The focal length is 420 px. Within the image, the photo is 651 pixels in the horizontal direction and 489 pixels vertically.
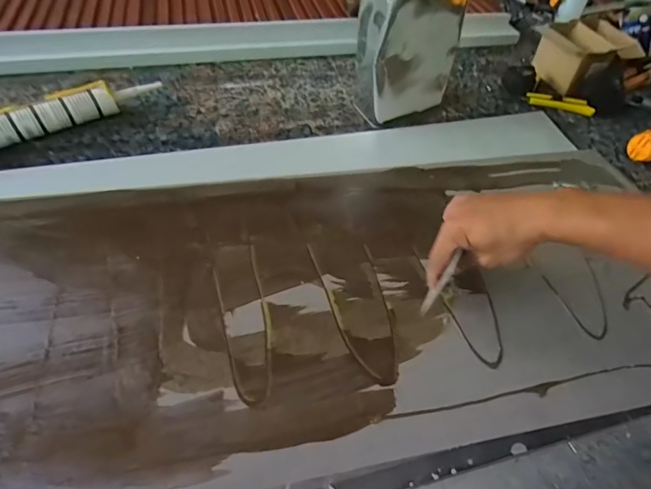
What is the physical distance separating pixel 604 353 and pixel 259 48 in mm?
890

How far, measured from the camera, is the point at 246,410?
0.435 metres

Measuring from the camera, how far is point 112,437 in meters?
0.418

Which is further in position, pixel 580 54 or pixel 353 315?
pixel 580 54

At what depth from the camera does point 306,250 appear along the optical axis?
55.4cm

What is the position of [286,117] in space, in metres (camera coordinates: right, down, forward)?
(-0.071, -0.242, 0.819)

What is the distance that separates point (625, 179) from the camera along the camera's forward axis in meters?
0.708

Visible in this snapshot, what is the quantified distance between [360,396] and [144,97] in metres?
0.707

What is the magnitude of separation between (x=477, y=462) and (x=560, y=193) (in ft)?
2.711

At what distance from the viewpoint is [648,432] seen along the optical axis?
1252 mm

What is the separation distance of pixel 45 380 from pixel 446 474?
85.7 cm

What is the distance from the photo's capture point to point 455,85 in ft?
3.018

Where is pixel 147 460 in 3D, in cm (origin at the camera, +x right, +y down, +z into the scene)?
(-16.6, 20.3, 40.9)

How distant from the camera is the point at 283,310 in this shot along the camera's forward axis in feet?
1.629

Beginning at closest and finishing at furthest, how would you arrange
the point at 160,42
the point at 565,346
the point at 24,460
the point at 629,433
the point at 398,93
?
the point at 24,460 → the point at 565,346 → the point at 398,93 → the point at 160,42 → the point at 629,433

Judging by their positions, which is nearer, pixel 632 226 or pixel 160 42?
pixel 632 226

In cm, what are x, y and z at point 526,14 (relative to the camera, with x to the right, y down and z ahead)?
(59.3, -67.8, 121.6)

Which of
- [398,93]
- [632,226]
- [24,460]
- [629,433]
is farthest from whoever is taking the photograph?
[629,433]

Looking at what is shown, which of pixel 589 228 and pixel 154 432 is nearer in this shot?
pixel 589 228

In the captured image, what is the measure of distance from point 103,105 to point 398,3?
1.729 feet

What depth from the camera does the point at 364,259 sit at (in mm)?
547

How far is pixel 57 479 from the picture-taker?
398 mm

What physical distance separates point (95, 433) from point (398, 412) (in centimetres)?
29.8
